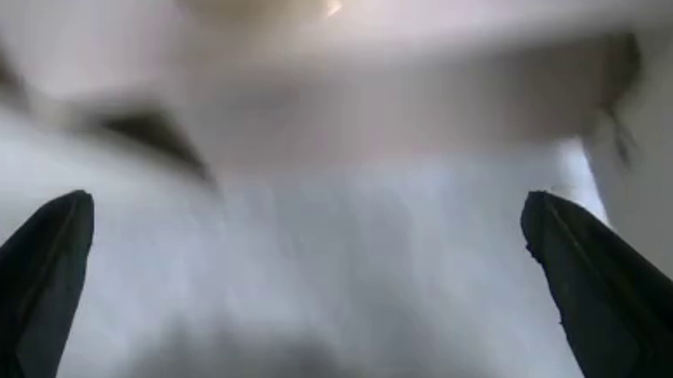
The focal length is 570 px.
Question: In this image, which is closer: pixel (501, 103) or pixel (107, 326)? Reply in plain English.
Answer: That would be pixel (501, 103).

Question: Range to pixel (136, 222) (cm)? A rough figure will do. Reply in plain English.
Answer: Roughly 78 cm.

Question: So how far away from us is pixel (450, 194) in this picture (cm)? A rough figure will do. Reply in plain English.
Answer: It's about 71 cm away.

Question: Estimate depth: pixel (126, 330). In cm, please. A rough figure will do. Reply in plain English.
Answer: Its depth is about 76 cm.

